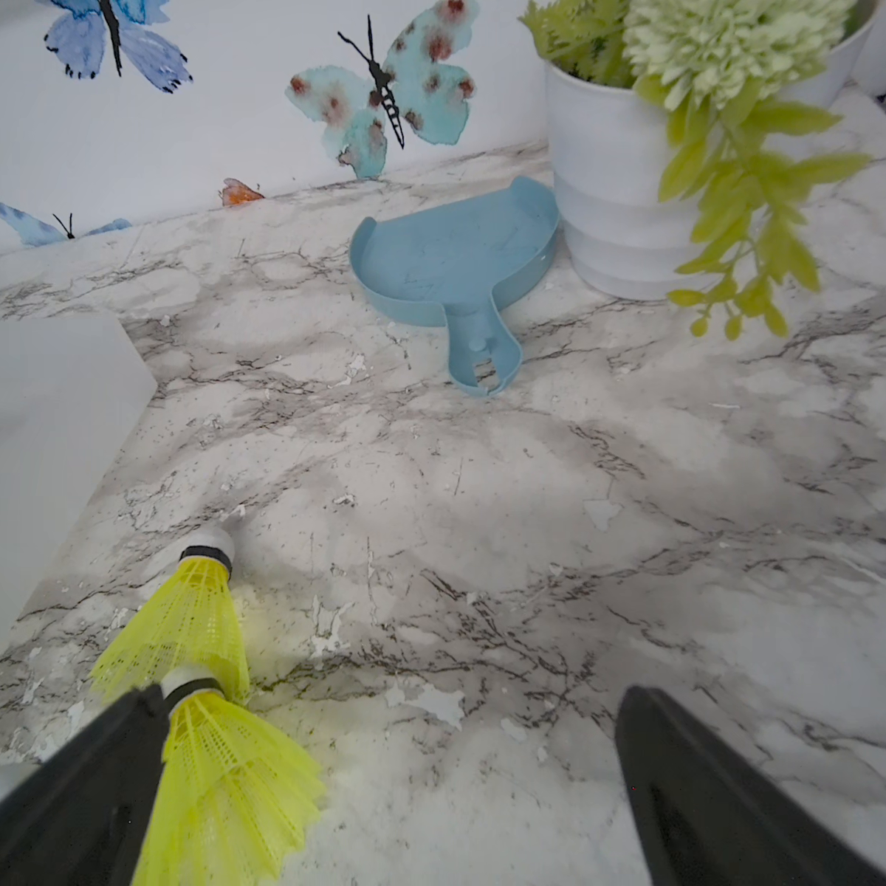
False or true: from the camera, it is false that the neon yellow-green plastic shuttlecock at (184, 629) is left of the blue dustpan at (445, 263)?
false

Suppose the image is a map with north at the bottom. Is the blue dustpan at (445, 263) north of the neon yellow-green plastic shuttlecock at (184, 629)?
no

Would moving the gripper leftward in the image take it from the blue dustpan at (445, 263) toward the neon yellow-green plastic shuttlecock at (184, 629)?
yes

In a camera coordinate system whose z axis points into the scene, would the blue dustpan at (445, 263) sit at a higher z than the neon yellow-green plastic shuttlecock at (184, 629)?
yes

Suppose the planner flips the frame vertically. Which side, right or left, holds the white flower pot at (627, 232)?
right

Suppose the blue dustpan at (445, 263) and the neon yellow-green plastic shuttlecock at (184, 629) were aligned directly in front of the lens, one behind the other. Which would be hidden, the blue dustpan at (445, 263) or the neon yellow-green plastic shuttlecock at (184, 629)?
the blue dustpan

